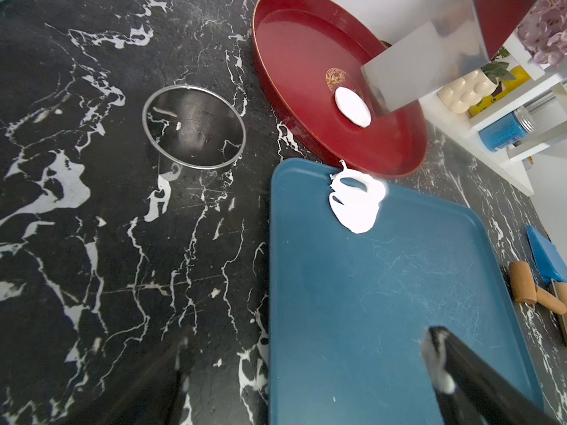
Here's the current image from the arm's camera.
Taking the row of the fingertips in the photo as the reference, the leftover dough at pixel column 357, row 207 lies above it.
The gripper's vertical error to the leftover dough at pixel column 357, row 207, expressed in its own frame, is 42 millimeters down.
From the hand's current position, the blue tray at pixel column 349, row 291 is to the right.
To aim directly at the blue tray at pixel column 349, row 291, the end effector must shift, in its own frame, down.
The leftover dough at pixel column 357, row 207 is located 193 millimeters from the end effector's fingertips.
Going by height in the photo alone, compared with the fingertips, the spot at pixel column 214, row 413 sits lower.
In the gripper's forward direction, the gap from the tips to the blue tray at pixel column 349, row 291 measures 110 millimeters.
